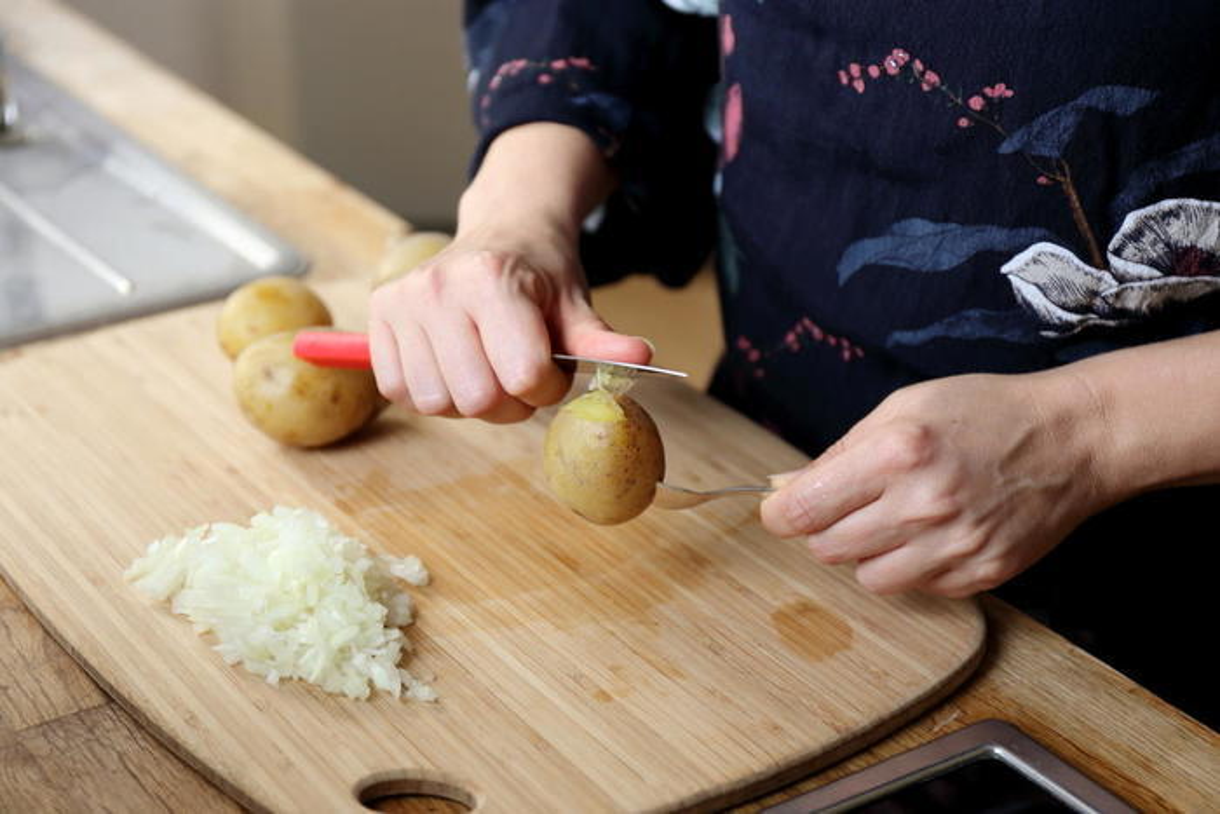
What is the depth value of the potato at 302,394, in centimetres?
95.5 cm
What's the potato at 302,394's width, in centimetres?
6.0 cm
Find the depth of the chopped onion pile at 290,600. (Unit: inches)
33.5 in
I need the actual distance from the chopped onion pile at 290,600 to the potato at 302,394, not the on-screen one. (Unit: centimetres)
13.0 cm
